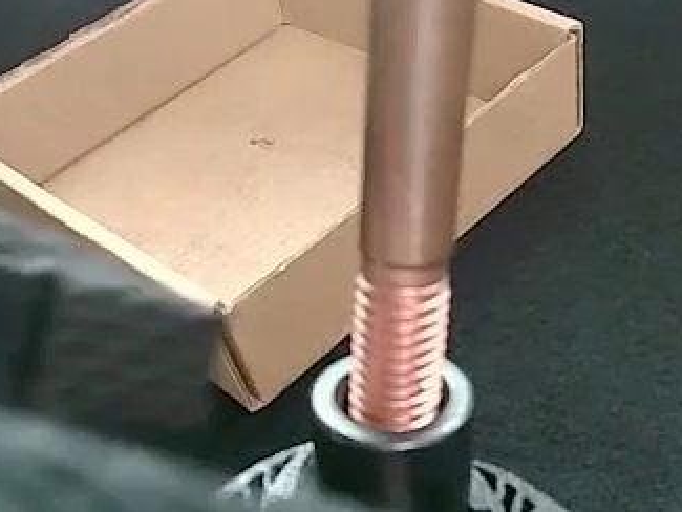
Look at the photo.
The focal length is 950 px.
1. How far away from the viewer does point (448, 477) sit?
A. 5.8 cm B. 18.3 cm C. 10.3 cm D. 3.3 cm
C. 10.3 cm
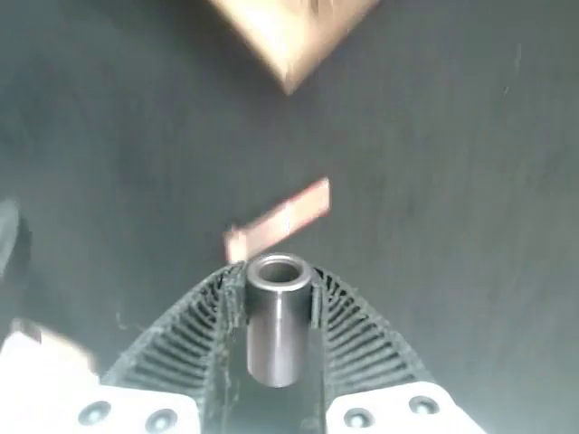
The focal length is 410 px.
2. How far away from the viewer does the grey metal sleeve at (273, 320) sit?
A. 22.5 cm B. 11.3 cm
B. 11.3 cm
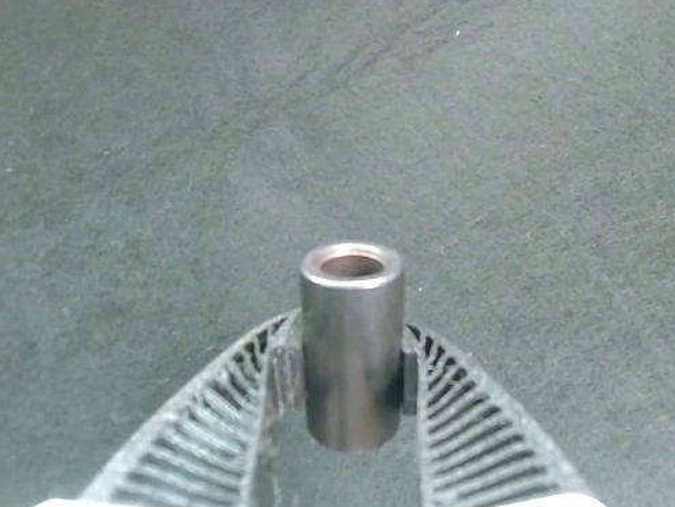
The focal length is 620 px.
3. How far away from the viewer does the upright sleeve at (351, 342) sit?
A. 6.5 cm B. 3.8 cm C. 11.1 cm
C. 11.1 cm
